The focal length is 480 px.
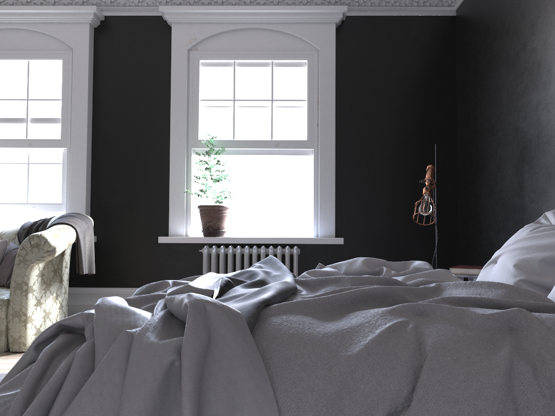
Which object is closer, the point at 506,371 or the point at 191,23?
the point at 506,371

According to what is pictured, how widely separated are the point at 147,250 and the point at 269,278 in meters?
3.43

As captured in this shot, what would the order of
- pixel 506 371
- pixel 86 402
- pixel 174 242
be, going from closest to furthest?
pixel 86 402 → pixel 506 371 → pixel 174 242

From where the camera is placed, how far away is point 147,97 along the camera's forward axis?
5524 millimetres

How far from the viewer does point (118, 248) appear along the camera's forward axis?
17.9ft

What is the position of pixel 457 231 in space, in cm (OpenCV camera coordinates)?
(203, 15, 542)

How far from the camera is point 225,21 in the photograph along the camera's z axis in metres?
5.38

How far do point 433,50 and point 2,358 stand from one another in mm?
5212

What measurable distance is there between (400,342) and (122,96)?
196 inches

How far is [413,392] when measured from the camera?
50.5 inches

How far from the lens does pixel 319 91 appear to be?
5358 millimetres

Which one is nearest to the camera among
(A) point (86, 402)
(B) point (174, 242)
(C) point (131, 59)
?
(A) point (86, 402)

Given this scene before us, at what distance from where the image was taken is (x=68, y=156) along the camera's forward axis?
540 cm

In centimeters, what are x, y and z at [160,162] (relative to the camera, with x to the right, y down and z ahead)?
(-134, -63, 549)

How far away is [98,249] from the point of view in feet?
17.9

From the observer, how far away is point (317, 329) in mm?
1469

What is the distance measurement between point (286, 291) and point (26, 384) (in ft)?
3.03

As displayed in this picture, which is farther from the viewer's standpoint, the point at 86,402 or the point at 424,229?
the point at 424,229

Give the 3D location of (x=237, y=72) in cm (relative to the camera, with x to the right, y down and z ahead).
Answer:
(-46, -164, 543)

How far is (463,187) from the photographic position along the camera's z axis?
17.2 ft

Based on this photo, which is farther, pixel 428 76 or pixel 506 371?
pixel 428 76

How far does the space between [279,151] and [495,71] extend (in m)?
2.29

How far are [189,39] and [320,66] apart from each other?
150cm
